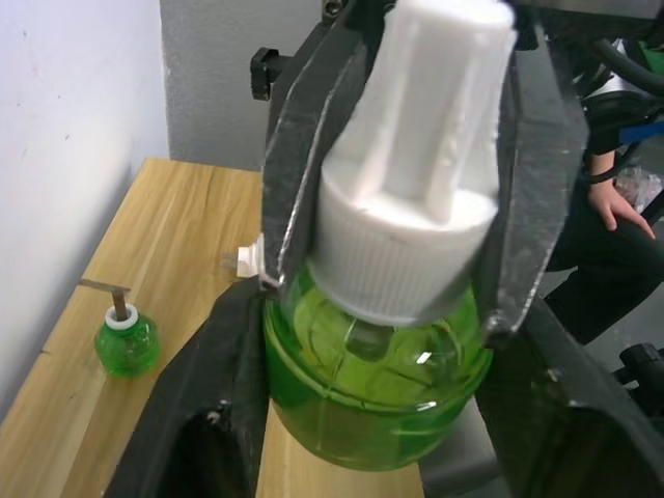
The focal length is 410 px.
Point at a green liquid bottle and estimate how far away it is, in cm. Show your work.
Position in the image: (372, 383)
Endpoints: (267, 362), (478, 385)
Apparent size = √((478 − 267)² + (385 − 362)²) = 212 px
True size ≈ 3.6 cm
Depth = focal length × true size ÷ apparent size = 410 × 3.6 ÷ 212 = 7.0 cm
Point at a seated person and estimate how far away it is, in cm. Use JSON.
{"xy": [612, 206], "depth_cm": 90.5}
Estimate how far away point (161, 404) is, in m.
0.061
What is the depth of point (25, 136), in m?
0.322
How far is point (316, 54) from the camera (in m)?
0.070
